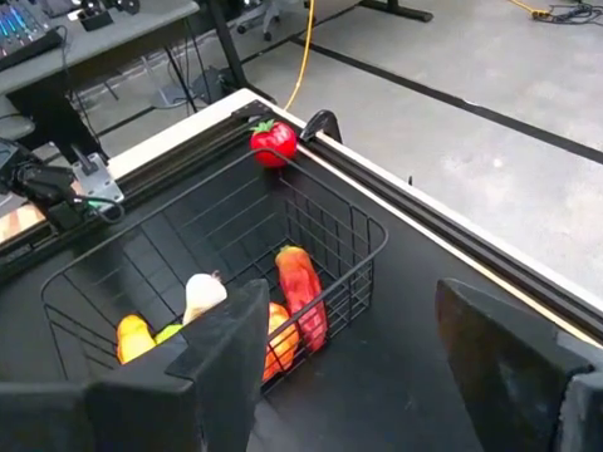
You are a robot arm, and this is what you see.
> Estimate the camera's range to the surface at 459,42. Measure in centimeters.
263.5
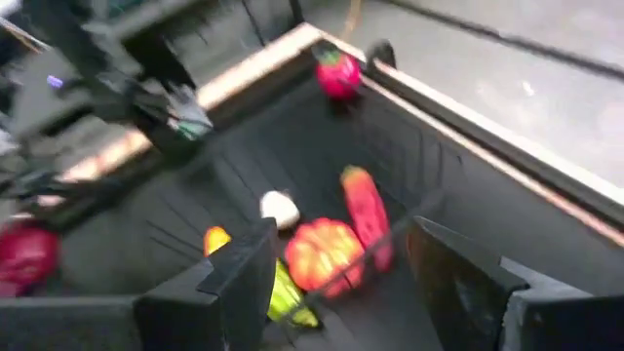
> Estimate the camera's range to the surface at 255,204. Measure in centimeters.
47.6
